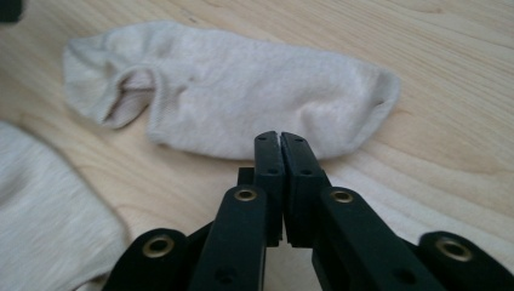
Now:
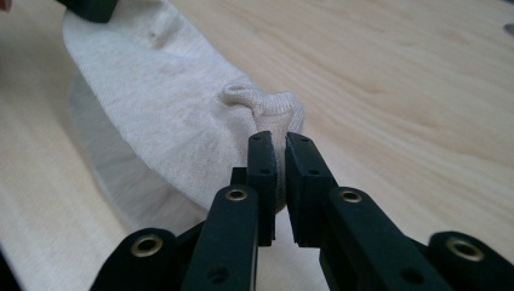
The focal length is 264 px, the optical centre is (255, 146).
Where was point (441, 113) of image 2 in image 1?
[504, 141]
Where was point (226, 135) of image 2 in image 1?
out of view
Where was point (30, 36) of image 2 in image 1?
out of view
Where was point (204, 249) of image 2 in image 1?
on the gripper
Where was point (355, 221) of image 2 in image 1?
on the gripper
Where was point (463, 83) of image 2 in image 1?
out of view
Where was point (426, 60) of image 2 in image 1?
[466, 35]
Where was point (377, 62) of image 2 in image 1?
[388, 52]
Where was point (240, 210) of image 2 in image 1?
on the gripper
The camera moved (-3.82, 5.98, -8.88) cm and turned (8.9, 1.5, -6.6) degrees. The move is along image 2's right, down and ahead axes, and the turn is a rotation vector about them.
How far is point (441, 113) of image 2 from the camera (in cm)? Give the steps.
Same point in image 1: (504, 141)
Lens distortion: small
Corrected for the turn = (504, 141) rotated by (-8.9, -1.5, 6.6) degrees = (492, 210)
Disparity in y = 210 - 113 = 97 px
Pixels from centre = 210 - 146 = 64 px
Depth = (focal length × move down - pixels from centre × move ahead) / disparity = (264 × 5.98 - 64 × (-8.88)) / 97 = (1578.72 - (-568.32)) / 97 = 2147.04 / 97 = 22.1 cm
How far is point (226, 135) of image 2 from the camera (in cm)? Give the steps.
Same point in image 1: out of view, so can't triangulate
Depth by eye ≈ 12.0 cm
